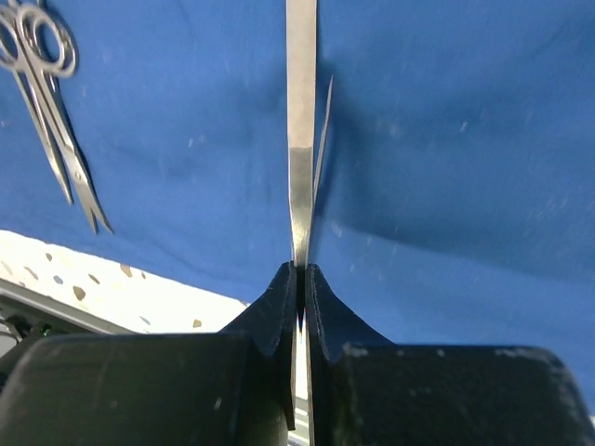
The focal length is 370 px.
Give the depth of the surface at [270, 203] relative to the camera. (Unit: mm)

I'd estimate 179 millimetres.

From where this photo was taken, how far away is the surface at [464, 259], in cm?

Approximately 15.6 centimetres.

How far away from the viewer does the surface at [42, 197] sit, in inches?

It's about 10.3 inches away.

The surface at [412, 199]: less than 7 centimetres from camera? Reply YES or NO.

NO

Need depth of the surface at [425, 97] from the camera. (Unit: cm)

It's about 12.5 centimetres away.

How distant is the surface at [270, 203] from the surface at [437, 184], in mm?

Approximately 78 millimetres.

